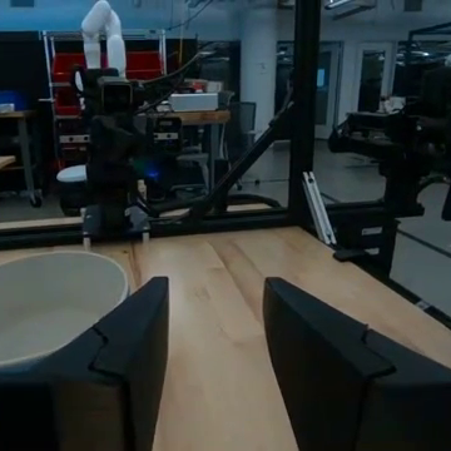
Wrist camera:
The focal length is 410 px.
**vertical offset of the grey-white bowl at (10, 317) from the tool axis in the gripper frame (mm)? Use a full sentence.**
According to the wrist camera, the grey-white bowl sits relative to the claw's center line at 171 mm down.

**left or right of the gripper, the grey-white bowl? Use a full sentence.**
In the photo, the grey-white bowl is found to the left of the gripper.

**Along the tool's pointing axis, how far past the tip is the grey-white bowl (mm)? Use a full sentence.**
Only counting the approach direction, the grey-white bowl is forward of the fingertip plane by 261 mm.

